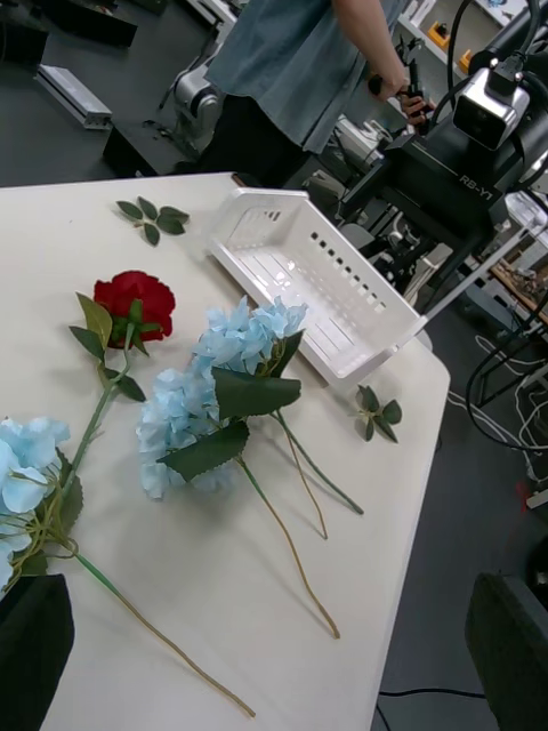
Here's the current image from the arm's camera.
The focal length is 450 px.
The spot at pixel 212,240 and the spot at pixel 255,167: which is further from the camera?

The spot at pixel 255,167

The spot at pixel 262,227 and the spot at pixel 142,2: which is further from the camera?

The spot at pixel 142,2

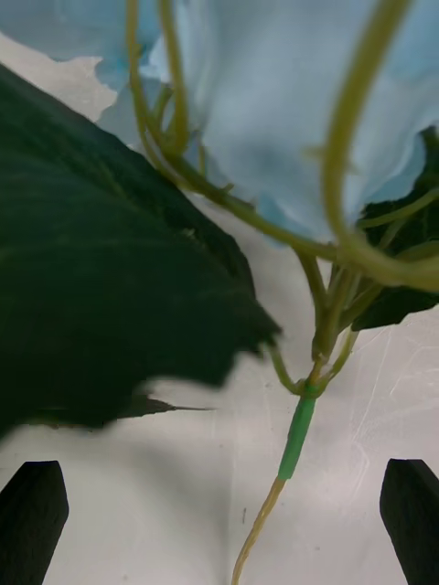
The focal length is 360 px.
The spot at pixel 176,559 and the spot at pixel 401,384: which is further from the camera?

The spot at pixel 176,559

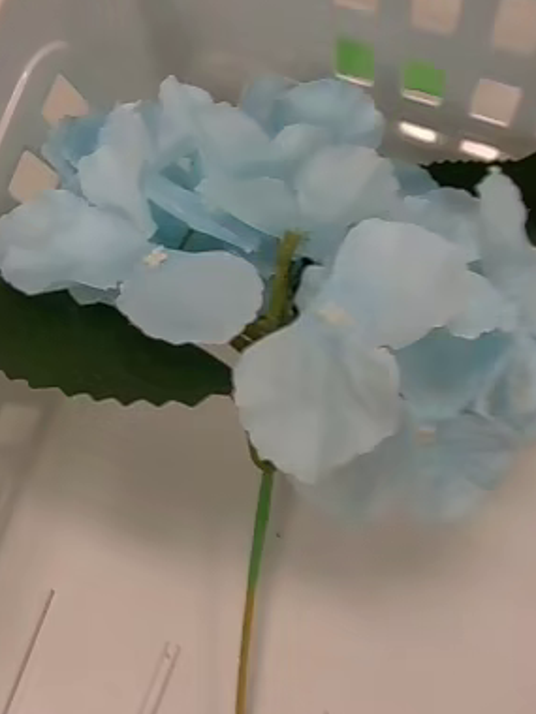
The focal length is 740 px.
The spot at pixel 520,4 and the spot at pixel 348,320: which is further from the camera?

The spot at pixel 520,4

